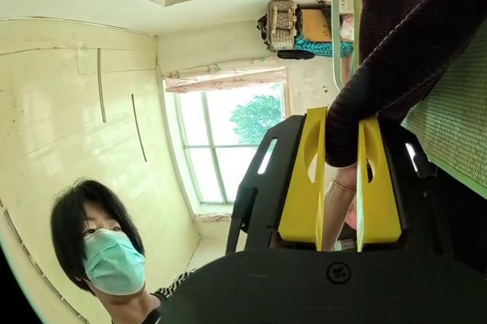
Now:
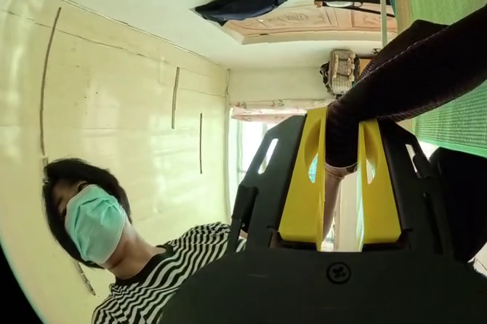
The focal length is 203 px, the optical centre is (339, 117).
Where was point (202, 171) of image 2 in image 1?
[146, 157]
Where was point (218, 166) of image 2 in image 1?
[162, 147]
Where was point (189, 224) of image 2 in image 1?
[147, 218]
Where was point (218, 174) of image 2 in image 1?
[164, 156]
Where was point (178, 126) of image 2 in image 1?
[110, 117]
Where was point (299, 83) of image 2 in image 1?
[234, 41]
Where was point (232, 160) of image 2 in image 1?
[176, 138]
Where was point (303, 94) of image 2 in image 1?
[240, 53]
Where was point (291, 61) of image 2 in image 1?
[223, 17]
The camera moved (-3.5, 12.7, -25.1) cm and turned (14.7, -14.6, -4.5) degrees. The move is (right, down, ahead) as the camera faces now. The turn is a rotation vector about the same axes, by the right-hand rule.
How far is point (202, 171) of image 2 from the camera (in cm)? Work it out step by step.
Match in image 1: (146, 157)
Lens distortion: too large to triangulate
Depth by eye ≈ 295.1 cm
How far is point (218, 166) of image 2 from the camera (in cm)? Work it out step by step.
Match in image 1: (162, 147)
Lens distortion: too large to triangulate
Depth by eye ≈ 338.2 cm
